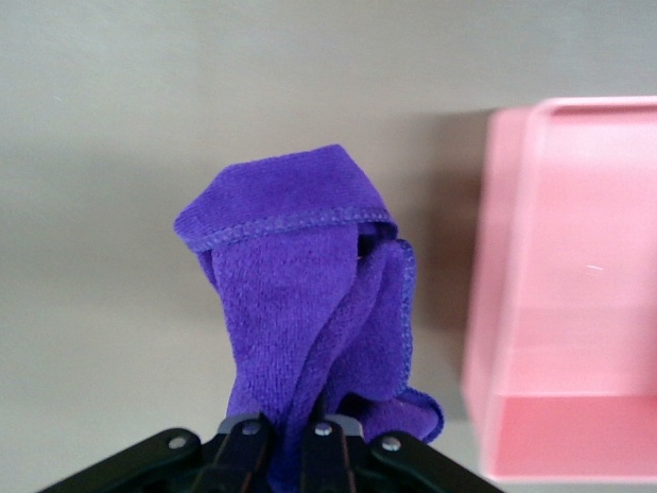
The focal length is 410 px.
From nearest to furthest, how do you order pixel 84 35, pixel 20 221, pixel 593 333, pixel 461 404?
pixel 84 35
pixel 20 221
pixel 593 333
pixel 461 404

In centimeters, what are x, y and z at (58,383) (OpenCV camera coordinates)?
(-30.5, 15.5, 45.8)

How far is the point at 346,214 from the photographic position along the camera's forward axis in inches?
6.40

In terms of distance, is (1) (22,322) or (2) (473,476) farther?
(1) (22,322)

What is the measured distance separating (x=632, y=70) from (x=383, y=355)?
0.342 metres

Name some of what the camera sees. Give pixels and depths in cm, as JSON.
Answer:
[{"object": "pink bin", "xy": [568, 290], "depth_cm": 40.1}]

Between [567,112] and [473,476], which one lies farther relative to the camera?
[567,112]

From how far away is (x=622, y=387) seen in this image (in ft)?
1.443

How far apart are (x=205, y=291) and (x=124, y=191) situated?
121mm

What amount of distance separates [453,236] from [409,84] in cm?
14.3

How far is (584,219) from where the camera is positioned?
377mm

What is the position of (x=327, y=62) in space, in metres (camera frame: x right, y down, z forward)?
(-0.001, -0.152, 0.338)

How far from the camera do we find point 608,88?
13.43 inches

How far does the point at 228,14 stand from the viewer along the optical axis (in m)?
0.326

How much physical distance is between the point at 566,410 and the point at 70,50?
0.578m

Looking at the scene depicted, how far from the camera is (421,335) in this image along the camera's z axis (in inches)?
16.79

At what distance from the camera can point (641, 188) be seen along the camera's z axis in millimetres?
367

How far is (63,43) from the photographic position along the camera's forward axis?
336 mm
